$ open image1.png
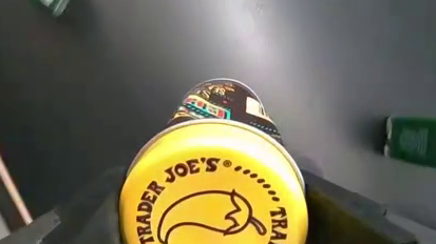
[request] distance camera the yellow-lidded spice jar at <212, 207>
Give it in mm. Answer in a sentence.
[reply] The yellow-lidded spice jar at <212, 207> is at a depth of 79 mm.
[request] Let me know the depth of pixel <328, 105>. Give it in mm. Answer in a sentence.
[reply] Along the camera's viewing axis, pixel <328, 105> is 340 mm out.
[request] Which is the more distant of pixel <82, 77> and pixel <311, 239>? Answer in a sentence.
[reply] Of pixel <82, 77> and pixel <311, 239>, the more distant from the viewpoint is pixel <82, 77>.
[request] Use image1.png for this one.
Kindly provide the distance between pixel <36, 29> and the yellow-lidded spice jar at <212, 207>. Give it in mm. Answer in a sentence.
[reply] The estimated distance from the yellow-lidded spice jar at <212, 207> to pixel <36, 29> is 307 mm.
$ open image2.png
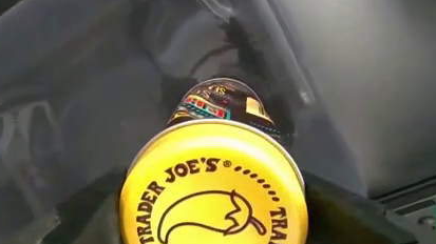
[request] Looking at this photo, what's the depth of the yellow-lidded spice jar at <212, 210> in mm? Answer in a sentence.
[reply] Along the camera's viewing axis, the yellow-lidded spice jar at <212, 210> is 80 mm out.
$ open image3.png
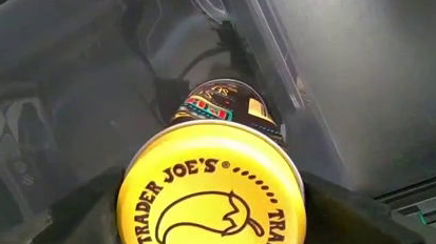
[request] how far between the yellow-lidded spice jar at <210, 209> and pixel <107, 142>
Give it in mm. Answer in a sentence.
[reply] The yellow-lidded spice jar at <210, 209> and pixel <107, 142> sit about 138 mm from each other.
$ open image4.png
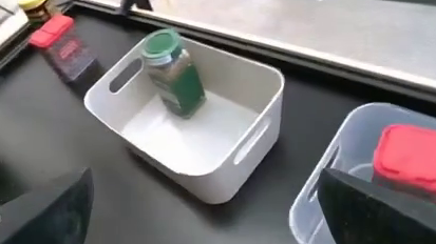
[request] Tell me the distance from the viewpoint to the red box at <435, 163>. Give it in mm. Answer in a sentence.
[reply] In camera coordinates, the red box at <435, 163> has a depth of 255 mm.
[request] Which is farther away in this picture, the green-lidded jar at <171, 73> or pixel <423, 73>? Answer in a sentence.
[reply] Of the green-lidded jar at <171, 73> and pixel <423, 73>, the one sitting further away is pixel <423, 73>.
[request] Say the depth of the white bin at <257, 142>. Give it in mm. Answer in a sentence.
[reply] Looking through the camera, the white bin at <257, 142> is about 340 mm away.
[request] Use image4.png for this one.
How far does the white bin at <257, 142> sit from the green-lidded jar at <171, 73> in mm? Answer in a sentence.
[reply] The estimated distance from the white bin at <257, 142> to the green-lidded jar at <171, 73> is 119 mm.
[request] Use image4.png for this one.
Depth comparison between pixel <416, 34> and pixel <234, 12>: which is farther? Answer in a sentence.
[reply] Checking pixel <416, 34> against pixel <234, 12>, the farther from the camera turns out to be pixel <234, 12>.
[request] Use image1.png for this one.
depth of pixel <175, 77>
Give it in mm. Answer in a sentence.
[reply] From the lens, pixel <175, 77> is about 324 mm away.
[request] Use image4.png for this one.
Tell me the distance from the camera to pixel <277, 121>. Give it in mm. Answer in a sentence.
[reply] Along the camera's viewing axis, pixel <277, 121> is 359 mm out.
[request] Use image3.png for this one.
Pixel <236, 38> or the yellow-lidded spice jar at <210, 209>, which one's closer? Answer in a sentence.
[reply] Comparing how far the yellow-lidded spice jar at <210, 209> and pixel <236, 38> are from the camera, the nearer is the yellow-lidded spice jar at <210, 209>.
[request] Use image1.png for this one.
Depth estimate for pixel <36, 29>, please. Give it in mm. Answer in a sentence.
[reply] The distance between the camera and pixel <36, 29> comes out to 308 mm.
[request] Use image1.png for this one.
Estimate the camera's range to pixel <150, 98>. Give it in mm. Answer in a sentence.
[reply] The range from the camera to pixel <150, 98> is 322 mm.
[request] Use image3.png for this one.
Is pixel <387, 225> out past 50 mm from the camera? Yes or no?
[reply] Yes.
